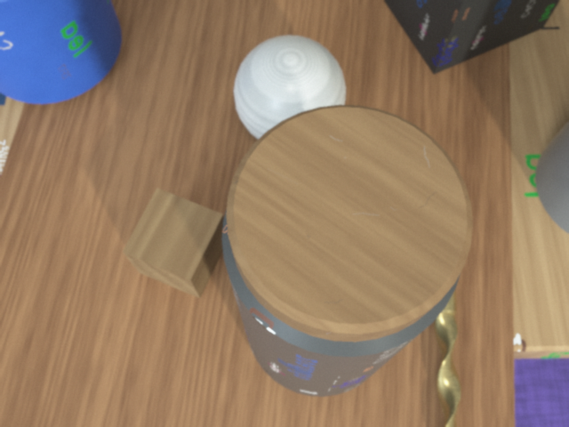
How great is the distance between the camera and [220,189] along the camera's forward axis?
318mm

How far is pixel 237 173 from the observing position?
15.9cm

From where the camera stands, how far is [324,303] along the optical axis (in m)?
0.145

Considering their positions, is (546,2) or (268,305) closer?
(268,305)

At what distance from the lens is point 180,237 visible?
0.273m

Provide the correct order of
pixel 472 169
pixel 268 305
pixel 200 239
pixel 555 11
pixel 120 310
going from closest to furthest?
pixel 268 305, pixel 200 239, pixel 120 310, pixel 472 169, pixel 555 11

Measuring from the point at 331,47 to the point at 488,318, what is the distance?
17.5cm

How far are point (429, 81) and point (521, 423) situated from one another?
2.855ft

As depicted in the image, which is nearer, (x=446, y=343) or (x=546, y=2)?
(x=446, y=343)

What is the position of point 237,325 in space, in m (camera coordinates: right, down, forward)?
(-0.023, 0.054, 0.292)

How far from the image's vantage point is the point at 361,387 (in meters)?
0.282

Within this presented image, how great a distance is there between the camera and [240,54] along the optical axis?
0.350 meters

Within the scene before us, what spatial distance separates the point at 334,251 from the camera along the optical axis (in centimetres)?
15.0

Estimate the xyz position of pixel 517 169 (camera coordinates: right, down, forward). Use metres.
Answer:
(0.125, -0.024, 0.324)

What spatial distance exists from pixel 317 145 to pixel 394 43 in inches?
8.51

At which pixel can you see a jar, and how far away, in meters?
(342,243), 0.151 meters

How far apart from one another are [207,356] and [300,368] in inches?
3.93

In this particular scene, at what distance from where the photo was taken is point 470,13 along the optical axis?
0.302 metres
